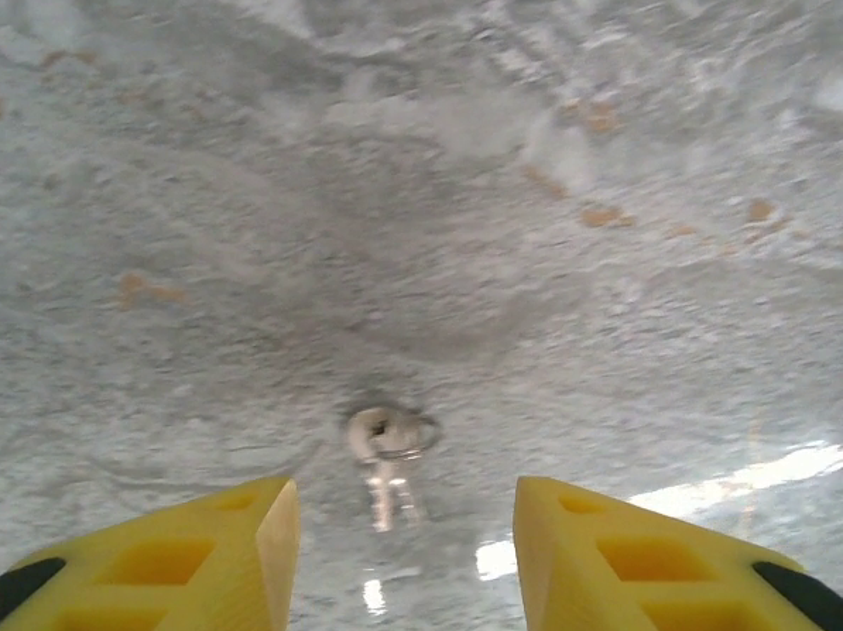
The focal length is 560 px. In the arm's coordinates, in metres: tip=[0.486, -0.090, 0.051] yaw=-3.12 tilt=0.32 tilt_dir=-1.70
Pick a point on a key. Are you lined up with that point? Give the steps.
Key: at (389, 487)
Spot straight below the gripper: (392, 434)
Offset right in the picture ≈ 0.000 m
Offset up in the picture ≈ -0.013 m
Picture right, in the arm's axes = (cos(yaw), sin(yaw)) = (cos(-3.12), sin(-3.12)) = (-1.000, -0.022)
Picture up, in the arm's axes = (-sin(yaw), cos(yaw)) = (0.022, -1.000)
Move = offset right × picture right + offset up × picture up = 0.000 × (-1.000, -0.022) + (-0.013) × (0.022, -1.000) = (0.000, 0.013) m
New position = tip + move = (0.486, -0.090) + (0.000, 0.013) = (0.486, -0.077) m
Distance to move = √(0.000² + 0.013²) = 0.013 m
Lined up (within 0.02 m)? 0.013 < 0.02, so yes
